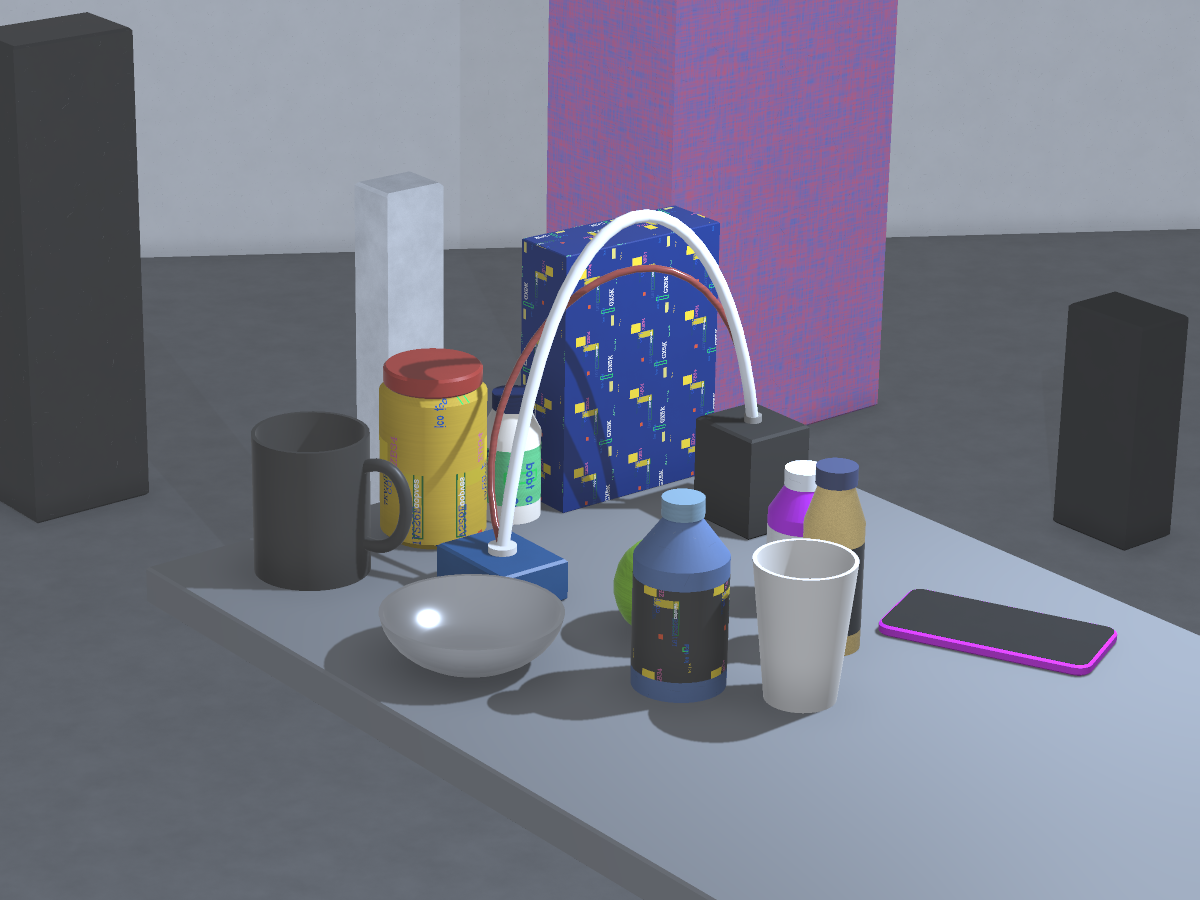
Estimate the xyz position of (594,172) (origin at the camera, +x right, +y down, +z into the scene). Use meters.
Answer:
(-0.008, -0.420, 4.955)

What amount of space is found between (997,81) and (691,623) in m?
3.931

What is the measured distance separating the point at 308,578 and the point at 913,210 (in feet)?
12.467

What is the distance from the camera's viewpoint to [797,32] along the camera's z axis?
16.052ft

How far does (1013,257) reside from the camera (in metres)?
5.989

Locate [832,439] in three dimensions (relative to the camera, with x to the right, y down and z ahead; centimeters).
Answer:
(36.3, -1.6, 510.8)

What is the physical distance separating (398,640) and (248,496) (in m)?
2.627

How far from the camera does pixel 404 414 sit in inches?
96.14

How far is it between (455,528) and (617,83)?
2.470 meters

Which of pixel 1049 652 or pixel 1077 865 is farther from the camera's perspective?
pixel 1049 652

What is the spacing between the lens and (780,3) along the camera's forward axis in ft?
15.921

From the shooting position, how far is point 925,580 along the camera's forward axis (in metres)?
2.443

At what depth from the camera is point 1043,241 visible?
6083 mm

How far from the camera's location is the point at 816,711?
2.230 meters

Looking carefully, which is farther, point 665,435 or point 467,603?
point 665,435

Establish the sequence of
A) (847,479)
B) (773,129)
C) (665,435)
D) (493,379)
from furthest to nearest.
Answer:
(493,379), (773,129), (665,435), (847,479)

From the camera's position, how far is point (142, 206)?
5868mm
